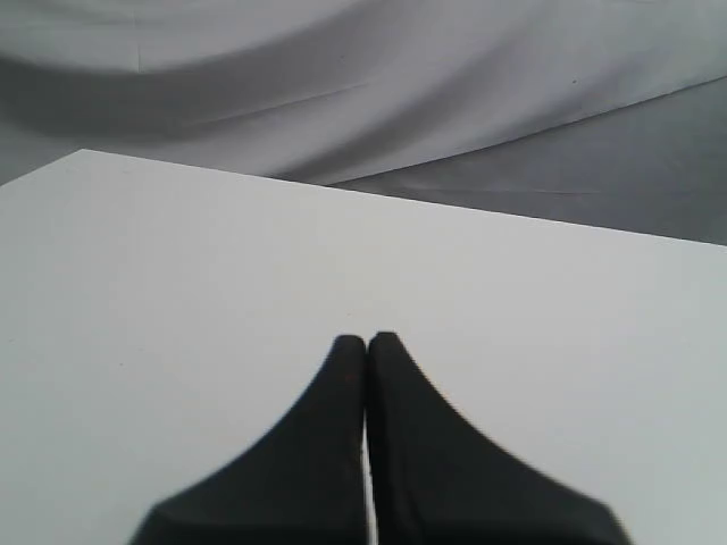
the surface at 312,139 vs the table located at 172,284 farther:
The surface at 312,139.
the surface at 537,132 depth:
1.129 meters.
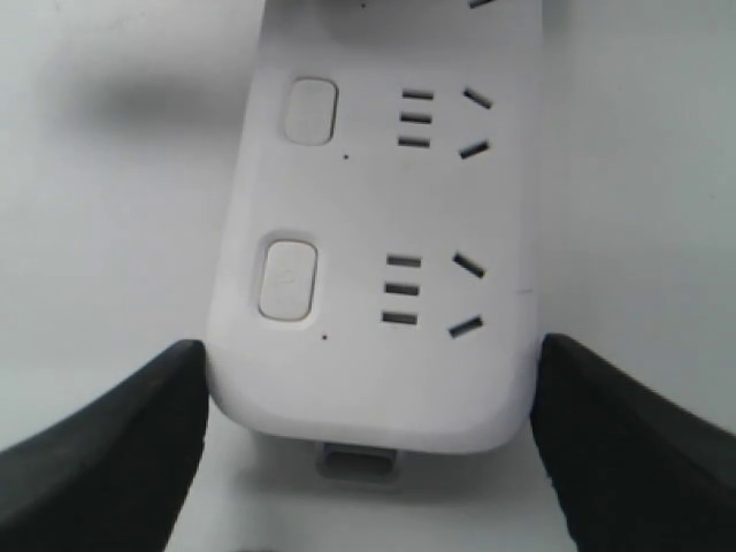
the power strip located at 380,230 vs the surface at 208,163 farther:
The surface at 208,163.
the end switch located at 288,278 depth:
0.108 meters.
